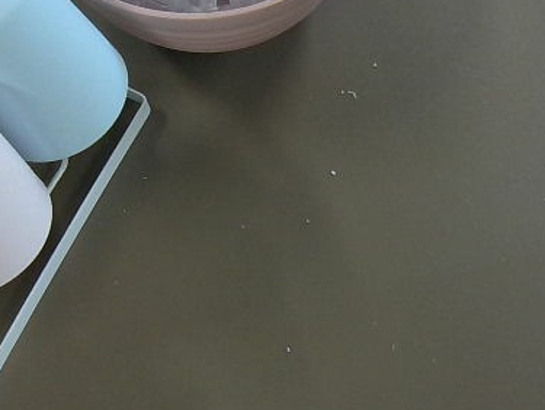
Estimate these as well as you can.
Of the spot at pixel [451, 67] and the spot at pixel [253, 26], the one farther from the camera is the spot at pixel [451, 67].
Depth comparison of the spot at pixel [496, 153] and the spot at pixel [10, 117]: the farther is the spot at pixel [496, 153].
Seen from the camera, the spot at pixel [353, 394] lies at a depth of 38 centimeters.
The spot at pixel [253, 26] lies at a distance from the spot at pixel [425, 93] of about 13 centimeters.
Going straight from the spot at pixel [496, 153] to the spot at pixel [483, 330] covers 11 centimeters.
The distance from the camera to the spot at pixel [483, 330] is 38 centimeters.
